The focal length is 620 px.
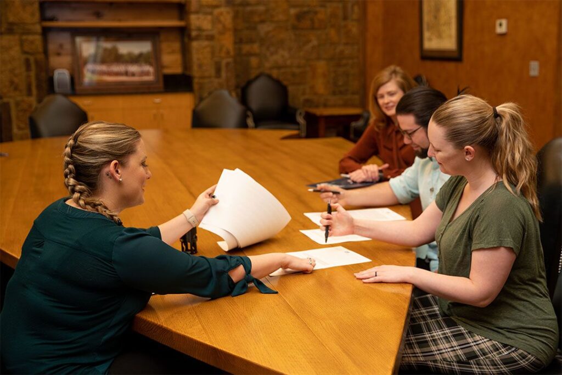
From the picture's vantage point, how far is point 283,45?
7234 millimetres

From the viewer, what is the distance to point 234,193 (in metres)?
1.88

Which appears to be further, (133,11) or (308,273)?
(133,11)

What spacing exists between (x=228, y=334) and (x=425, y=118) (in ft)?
4.15

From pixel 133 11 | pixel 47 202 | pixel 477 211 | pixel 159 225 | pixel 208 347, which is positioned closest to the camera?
pixel 208 347

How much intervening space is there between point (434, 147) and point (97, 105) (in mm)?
5203

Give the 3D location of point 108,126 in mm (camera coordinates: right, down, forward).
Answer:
(-442, -156, 1594)

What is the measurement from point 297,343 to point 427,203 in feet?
3.93

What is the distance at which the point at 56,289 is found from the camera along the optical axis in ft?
4.87

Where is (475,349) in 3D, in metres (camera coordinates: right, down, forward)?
(0.52, 0.43, 1.67)

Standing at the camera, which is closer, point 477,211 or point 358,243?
point 477,211

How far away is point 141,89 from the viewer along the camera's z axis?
6539 mm

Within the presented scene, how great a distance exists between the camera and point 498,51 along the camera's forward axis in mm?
5059

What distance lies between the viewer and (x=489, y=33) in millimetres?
5172

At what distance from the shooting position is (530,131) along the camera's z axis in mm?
1738

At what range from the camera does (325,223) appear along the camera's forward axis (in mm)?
2010

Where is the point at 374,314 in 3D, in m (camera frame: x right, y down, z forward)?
(0.22, 0.30, 1.47)

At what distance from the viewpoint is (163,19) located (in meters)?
6.92

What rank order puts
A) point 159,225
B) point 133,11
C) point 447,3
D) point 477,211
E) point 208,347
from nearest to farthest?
1. point 208,347
2. point 477,211
3. point 159,225
4. point 447,3
5. point 133,11

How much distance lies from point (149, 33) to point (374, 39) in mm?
2594

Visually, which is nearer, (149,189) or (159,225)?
(159,225)

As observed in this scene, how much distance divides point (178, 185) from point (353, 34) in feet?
16.7

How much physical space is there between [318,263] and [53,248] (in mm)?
732
